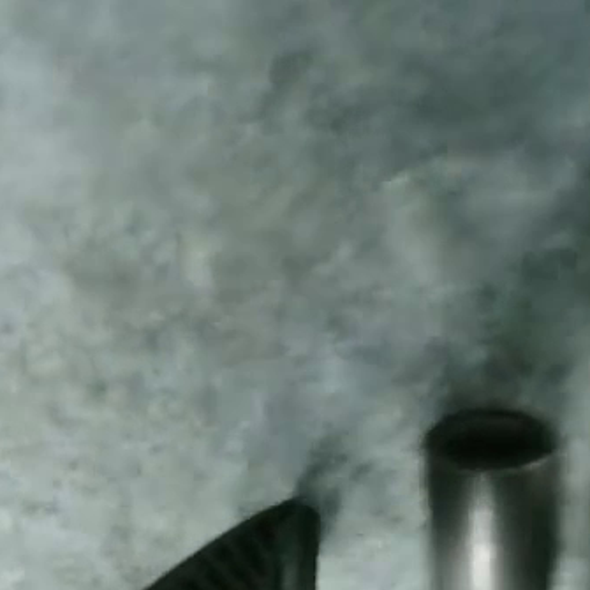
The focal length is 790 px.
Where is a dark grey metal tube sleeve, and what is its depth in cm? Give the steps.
Location: (490, 515)
Edge pixels: (428, 545), (559, 545)
Size in pixels = 559 - 428 = 131 px
Real size ~ 1.9 cm
Distance from the camera = focal length * real size / size in pixels = 790 * 1.9 / 131 = 11.5 cm
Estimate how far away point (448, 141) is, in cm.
9.8
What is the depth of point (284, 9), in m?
0.092
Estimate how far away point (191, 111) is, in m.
0.096
